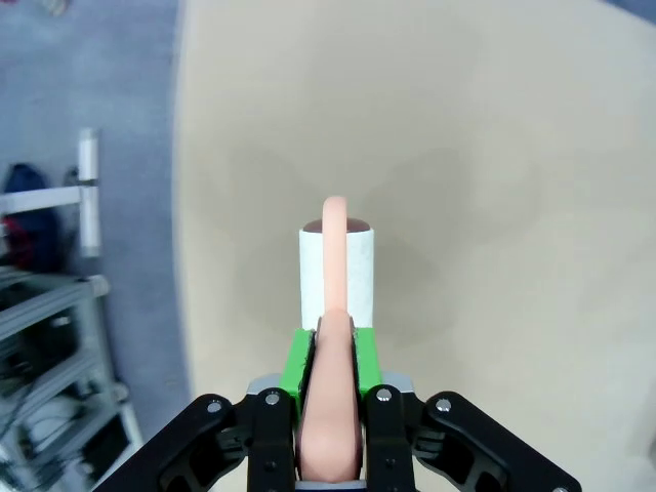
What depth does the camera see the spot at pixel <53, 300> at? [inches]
Around 39.7 in
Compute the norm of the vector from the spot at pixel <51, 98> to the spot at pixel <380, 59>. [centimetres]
Around 162.6 cm
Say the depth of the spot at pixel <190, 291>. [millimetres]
Around 298 mm
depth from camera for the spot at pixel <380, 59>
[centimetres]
Around 24.5 cm
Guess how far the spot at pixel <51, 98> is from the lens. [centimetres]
Around 119.0 cm
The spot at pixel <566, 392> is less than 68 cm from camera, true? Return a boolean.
True
